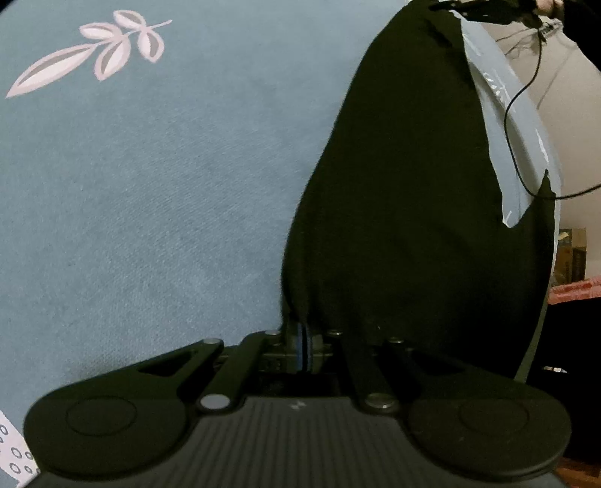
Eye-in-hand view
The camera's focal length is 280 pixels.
### how far apart the spot at 254,78 and the spot at 208,73
(Unit: millimetres) Leave out the unit.
33

### Say the depth of the spot at 208,73. (Unit: millimetres) Leave out the unit.
153

### Now find how far the spot at 171,261 is from the spot at 264,428. (Unit: millimetres) Leave out the unit.
106

### Quick one: depth of the spot at 347,95 in millimetres? Leave out the unit.
206

### How far back from the spot at 304,303 is the spot at 386,39 along the optical axis in millimetres? Leave out the unit.
84

### Checking: how far is the spot at 347,95 from the spot at 386,39 in millimetres? Leave out the unit.
140

